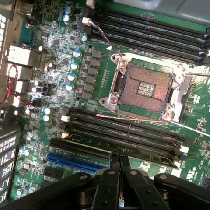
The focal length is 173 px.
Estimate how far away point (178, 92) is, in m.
0.206
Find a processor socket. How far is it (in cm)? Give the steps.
Location: (145, 87)
Endpoints: (113, 79), (181, 97)
Apparent span = √((181 - 113)² + (97 - 79)²) = 70 px
Actual span ≈ 8.4 cm
Depth = focal length × actual span / apparent span = 173 × 8.4 / 70 = 20.8 cm
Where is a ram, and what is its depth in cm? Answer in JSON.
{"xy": [98, 140], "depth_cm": 21.4}
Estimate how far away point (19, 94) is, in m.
0.210
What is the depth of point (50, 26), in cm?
21.3
